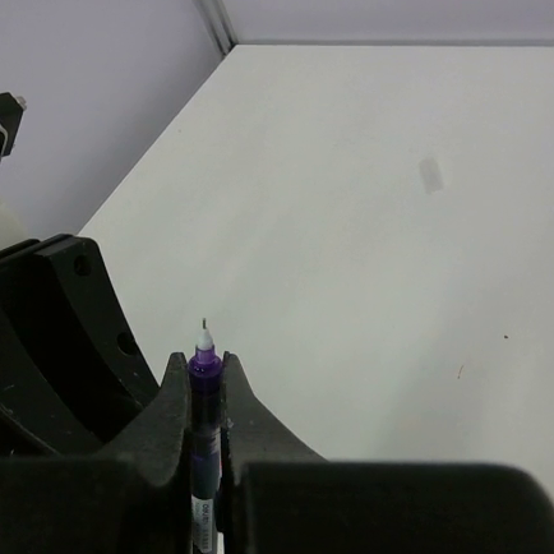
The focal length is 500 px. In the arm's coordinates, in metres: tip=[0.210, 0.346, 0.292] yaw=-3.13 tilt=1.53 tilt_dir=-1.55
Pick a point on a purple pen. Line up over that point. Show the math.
Purple pen: at (204, 366)
Where the gripper would land: (368, 547)
Error right in the image ≈ 0.007 m, ignoring height (the point only appears left of the landing spot because of the viewpoint)
Error up in the image ≈ -0.012 m, ignoring height (the point only appears above the landing spot because of the viewpoint)
Image right, in the arm's axes = (cos(yaw), sin(yaw)) = (cos(-3.13), sin(-3.13)) = (-1.000, -0.012)
Image up, in the arm's axes = (-sin(yaw), cos(yaw)) = (0.012, -1.000)
Move = error right · image right + error up · image up = 0.007 · (-1.000, -0.012) + (-0.012) · (0.012, -1.000) = (-0.007, 0.012) m
Target = tip + move = (0.210, 0.346) + (-0.007, 0.012) = (0.203, 0.358) m
Length of the move = √((-0.007)² + 0.012²) = 0.014 m
Lined up to begin with (within 0.02 m)? 0.014 < 0.02, so yes
